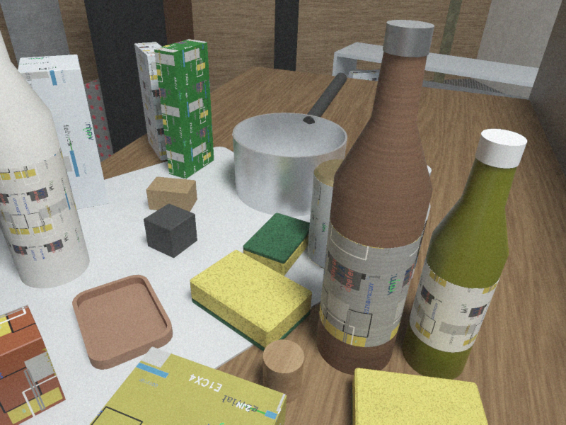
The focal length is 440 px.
The z-distance from the camera to the spot at (93, 15) is 170.0 centimetres.
The camera depth at the box at (69, 122) is 56.6 centimetres.
Depth comparison of the spot at (335, 118) and the bottle at (378, 213): the farther is the spot at (335, 118).
From the viewpoint, the pot at (286, 137) is farther than the spot at (22, 246) by approximately 28.1 centimetres.
